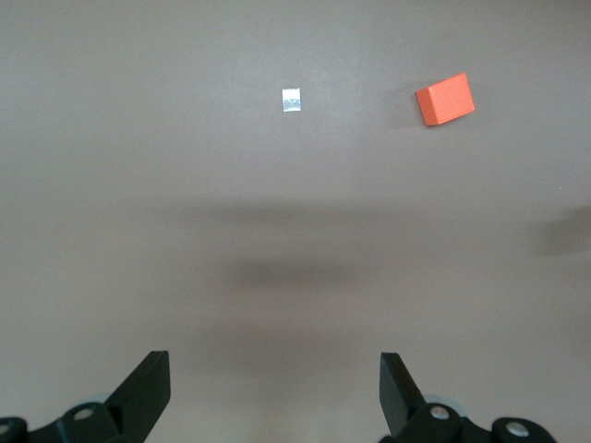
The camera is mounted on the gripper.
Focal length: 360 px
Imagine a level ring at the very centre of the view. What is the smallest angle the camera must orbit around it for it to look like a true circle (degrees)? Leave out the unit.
12
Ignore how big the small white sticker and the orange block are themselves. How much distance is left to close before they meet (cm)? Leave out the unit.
15.5
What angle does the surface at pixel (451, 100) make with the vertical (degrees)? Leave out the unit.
89
